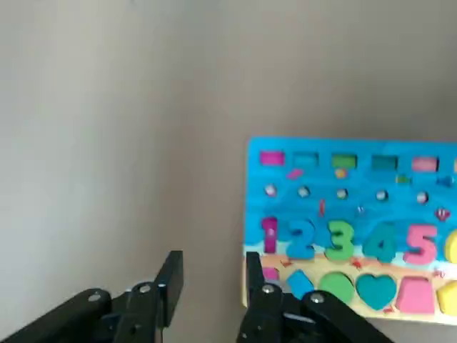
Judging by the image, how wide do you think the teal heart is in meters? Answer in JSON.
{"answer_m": 0.037}

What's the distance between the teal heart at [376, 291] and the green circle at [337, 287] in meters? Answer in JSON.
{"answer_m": 0.039}

